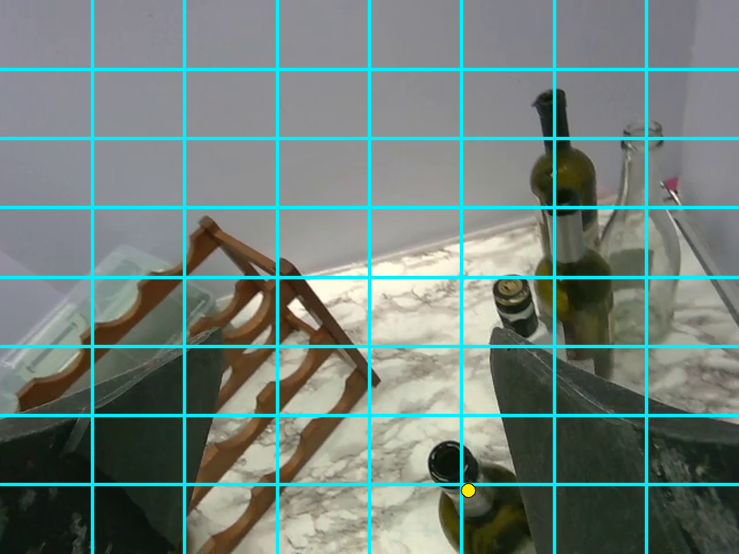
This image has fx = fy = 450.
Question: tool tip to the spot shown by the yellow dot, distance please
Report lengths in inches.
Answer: Around 7.0 inches

